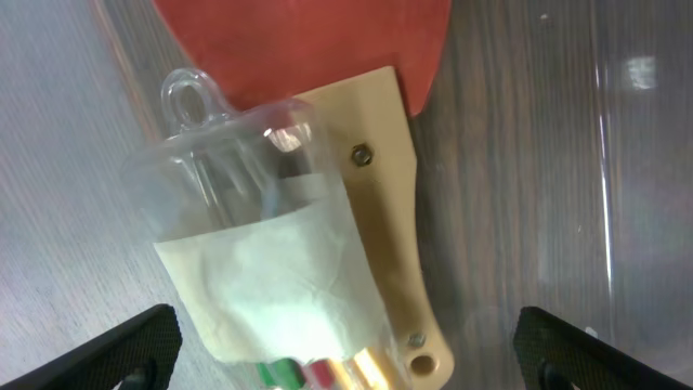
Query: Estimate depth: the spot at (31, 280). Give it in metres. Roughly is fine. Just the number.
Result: 0.16
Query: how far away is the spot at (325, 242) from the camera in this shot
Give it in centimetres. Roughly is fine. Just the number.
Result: 10
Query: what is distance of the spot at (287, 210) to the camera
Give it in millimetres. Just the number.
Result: 98
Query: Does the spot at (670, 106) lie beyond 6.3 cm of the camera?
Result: Yes.
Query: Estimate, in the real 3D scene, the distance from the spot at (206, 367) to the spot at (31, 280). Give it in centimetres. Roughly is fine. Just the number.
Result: 9
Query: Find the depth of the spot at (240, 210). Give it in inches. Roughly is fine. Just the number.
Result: 4
